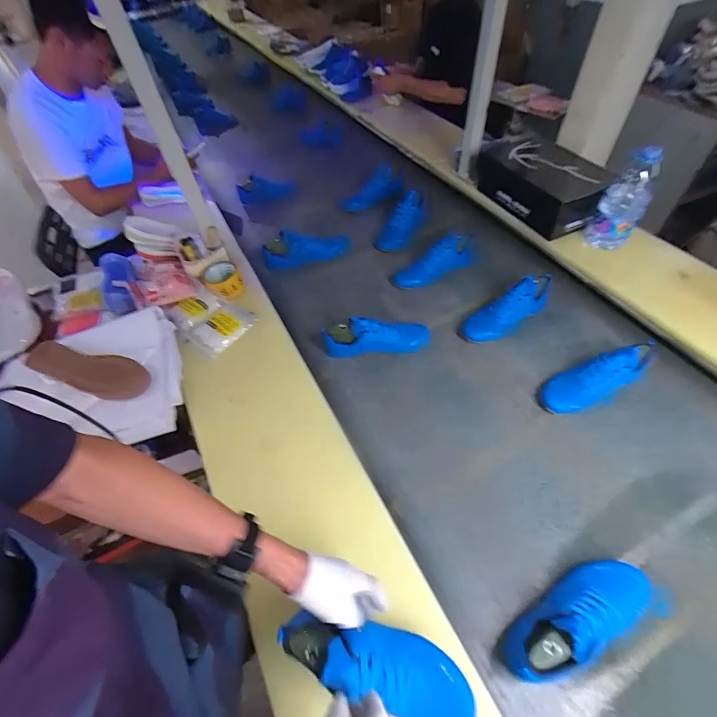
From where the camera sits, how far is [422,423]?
806 mm

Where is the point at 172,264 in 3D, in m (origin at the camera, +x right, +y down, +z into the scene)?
(-0.524, -0.265, 1.058)

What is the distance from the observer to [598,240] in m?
1.086

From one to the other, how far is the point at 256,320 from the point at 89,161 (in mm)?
961

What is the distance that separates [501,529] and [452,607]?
154 mm

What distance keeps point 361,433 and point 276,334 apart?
31.4cm

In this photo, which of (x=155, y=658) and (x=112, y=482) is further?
(x=112, y=482)

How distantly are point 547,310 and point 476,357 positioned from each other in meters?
0.298

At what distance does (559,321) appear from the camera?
100.0 cm

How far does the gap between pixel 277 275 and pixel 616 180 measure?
3.284 ft

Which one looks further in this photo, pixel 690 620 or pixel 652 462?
pixel 652 462

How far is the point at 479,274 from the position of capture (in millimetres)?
1099

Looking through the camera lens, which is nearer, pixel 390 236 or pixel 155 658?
pixel 155 658

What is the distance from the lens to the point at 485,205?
4.077ft

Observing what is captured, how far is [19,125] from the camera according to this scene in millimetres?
1218

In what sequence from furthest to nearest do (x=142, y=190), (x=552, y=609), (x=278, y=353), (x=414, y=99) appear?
(x=414, y=99) → (x=142, y=190) → (x=278, y=353) → (x=552, y=609)

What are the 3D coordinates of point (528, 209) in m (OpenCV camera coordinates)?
(0.526, -0.460, 1.168)

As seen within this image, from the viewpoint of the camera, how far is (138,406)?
762mm

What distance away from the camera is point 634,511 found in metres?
0.684

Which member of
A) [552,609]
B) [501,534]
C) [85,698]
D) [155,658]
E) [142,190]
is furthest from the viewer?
[142,190]

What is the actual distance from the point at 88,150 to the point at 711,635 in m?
1.962

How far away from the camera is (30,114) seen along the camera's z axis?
1.196 m

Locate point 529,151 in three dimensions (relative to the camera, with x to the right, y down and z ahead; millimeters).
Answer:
(589, -711, 1300)
